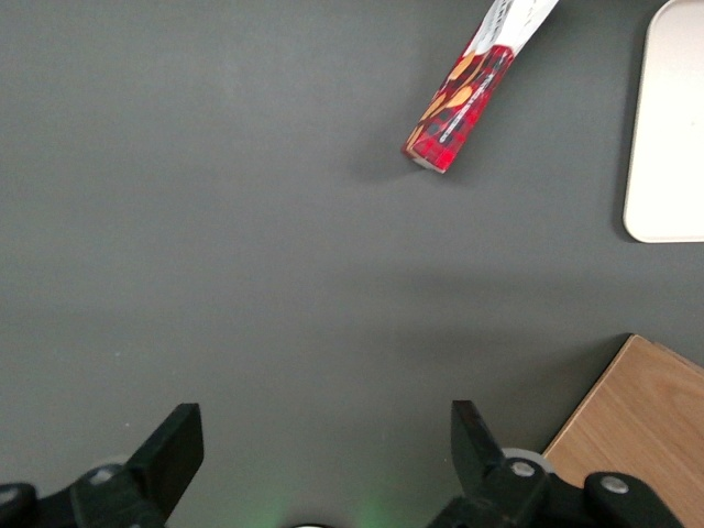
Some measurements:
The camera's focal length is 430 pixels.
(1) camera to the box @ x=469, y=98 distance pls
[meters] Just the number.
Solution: 0.390
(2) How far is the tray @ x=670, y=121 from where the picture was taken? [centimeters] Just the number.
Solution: 48.1
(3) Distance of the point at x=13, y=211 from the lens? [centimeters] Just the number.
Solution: 54.4
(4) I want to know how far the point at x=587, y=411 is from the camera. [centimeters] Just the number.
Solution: 55.1
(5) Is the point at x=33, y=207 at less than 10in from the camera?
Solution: No.
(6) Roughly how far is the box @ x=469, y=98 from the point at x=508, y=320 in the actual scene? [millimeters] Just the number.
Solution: 291
